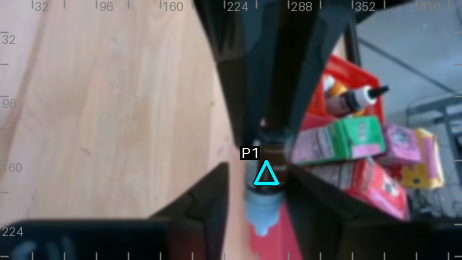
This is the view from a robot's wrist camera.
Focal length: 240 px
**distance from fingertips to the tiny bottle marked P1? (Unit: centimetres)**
about 2.1 centimeters

